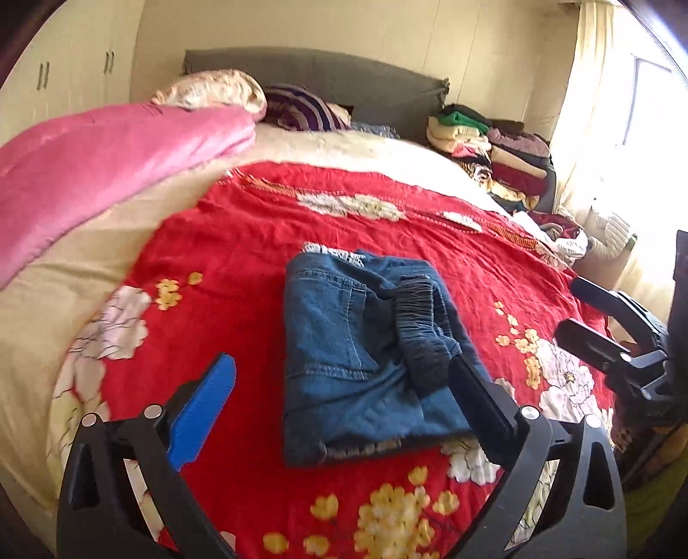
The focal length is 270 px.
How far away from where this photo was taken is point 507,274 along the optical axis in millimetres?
415

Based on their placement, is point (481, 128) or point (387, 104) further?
point (387, 104)

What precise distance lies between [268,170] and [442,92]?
6.174ft

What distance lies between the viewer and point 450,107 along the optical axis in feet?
4.794

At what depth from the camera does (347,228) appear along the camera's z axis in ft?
1.255

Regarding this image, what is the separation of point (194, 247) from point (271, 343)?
0.160 meters

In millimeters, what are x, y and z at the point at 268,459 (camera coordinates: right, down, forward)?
(-51, 121, 147)

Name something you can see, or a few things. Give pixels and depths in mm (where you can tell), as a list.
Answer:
- red floral blanket (258, 258): 298 mm
- pink quilt (99, 163)
- blue denim pants (344, 343): 185 mm
- grey headboard (322, 69): 1476 mm

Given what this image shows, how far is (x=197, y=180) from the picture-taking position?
1.679 feet

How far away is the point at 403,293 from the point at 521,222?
5.196 ft

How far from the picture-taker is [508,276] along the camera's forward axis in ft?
1.360

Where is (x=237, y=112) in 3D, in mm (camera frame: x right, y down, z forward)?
(-355, -579, 709)

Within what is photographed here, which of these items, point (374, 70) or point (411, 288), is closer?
point (411, 288)

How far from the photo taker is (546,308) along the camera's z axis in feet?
1.144

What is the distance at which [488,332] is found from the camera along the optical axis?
28.4 cm

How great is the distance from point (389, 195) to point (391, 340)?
1.535 ft

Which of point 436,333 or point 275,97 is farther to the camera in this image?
point 275,97

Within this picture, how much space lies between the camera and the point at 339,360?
17.1 cm
